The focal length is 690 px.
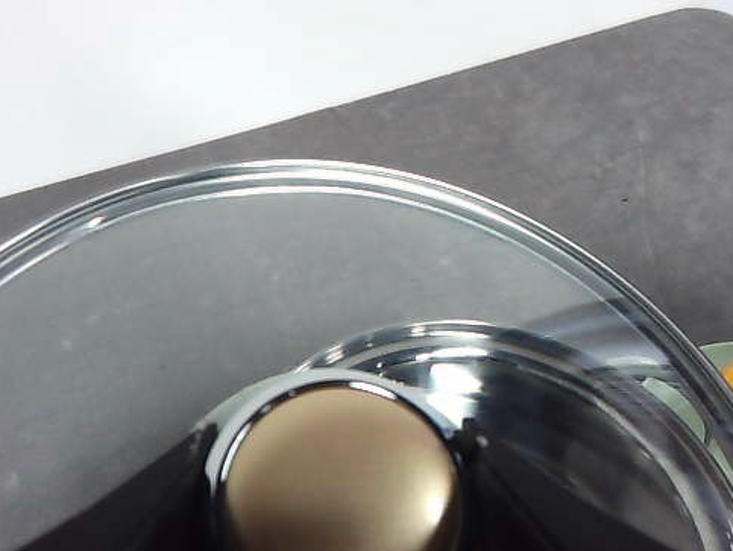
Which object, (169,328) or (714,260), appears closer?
(169,328)

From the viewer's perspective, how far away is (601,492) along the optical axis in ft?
0.558

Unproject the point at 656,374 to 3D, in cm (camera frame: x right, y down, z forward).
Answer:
(7.5, 2.6, 18.1)

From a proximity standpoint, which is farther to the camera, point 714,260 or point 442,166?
point 442,166

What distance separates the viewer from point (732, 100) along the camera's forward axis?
82.5 cm

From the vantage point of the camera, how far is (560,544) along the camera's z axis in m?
0.084

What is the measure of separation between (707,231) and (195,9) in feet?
1.754

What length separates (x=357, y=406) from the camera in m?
0.110

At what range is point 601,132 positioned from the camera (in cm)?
78.3

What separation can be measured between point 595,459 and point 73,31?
63.9 centimetres

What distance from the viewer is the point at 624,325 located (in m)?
0.188

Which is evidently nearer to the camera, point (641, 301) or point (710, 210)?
point (641, 301)

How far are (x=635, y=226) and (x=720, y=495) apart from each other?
0.532 m

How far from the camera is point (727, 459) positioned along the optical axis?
17.0cm

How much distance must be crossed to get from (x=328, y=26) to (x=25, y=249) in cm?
64.6

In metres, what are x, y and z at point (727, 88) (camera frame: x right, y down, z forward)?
(0.425, -0.220, 0.846)

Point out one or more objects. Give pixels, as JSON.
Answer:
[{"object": "glass lid", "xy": [144, 305]}]

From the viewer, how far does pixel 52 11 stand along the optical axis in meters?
0.629
